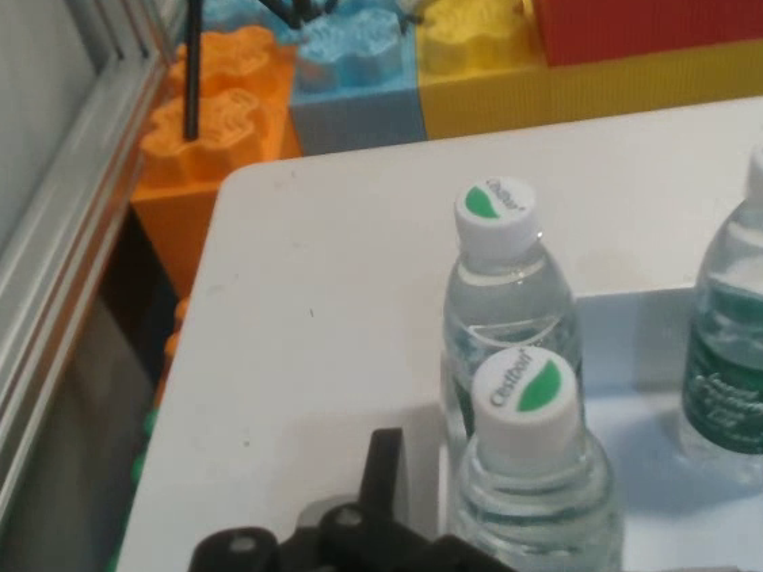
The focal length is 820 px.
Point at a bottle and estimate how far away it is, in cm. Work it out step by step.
Location: (534, 503)
Endpoints: (461, 464), (609, 464)
Apparent span = 609 - 461 = 148 px
Actual span ≈ 4.9 cm
Distance from the camera = focal length · actual span / apparent span = 820 · 4.9 / 148 = 27.1 cm
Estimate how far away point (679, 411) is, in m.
0.429
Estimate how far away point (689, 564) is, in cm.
39.4
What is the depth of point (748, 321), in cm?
34.1
